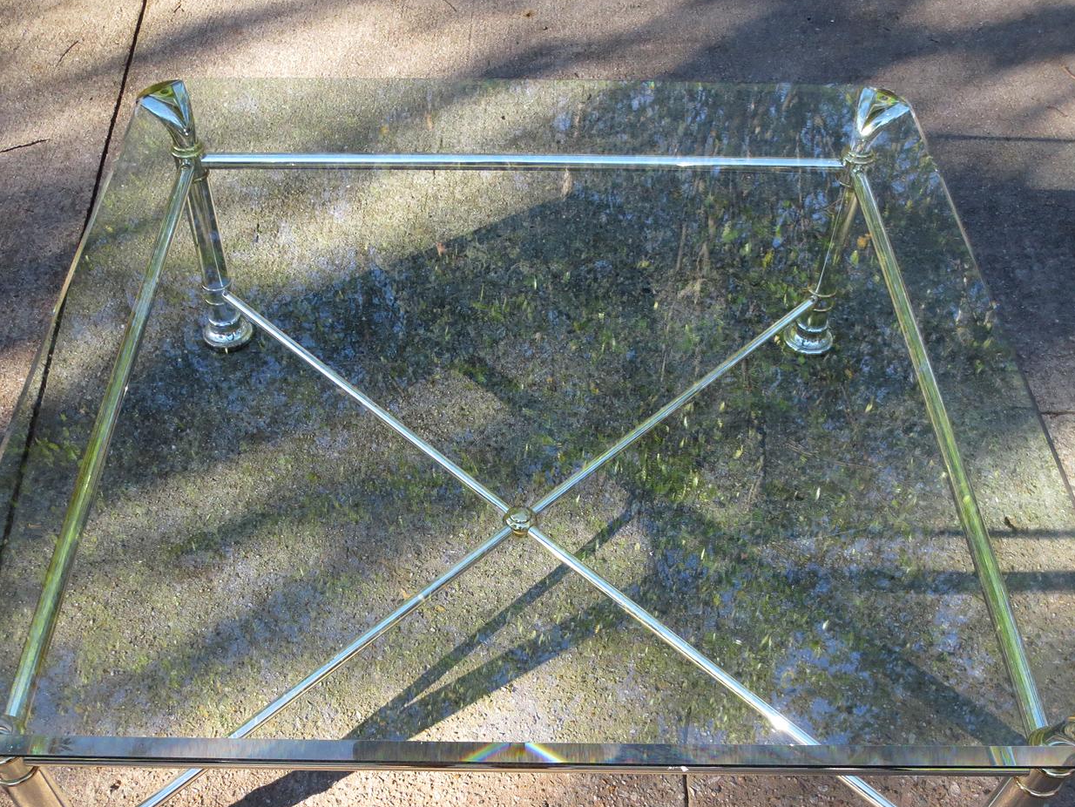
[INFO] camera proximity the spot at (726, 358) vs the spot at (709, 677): spot at (709, 677)
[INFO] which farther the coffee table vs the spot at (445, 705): coffee table
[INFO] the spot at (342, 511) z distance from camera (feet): 6
